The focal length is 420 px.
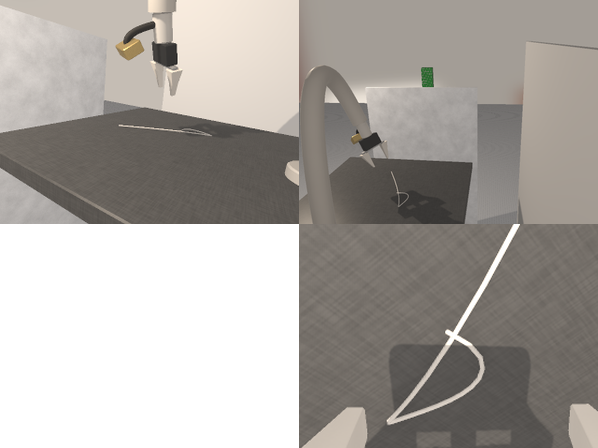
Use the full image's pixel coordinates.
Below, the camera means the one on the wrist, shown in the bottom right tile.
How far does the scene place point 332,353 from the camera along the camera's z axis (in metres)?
0.25

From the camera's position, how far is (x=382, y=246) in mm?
208

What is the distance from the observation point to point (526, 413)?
329 millimetres

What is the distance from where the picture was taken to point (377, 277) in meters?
0.22

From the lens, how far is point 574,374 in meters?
0.31
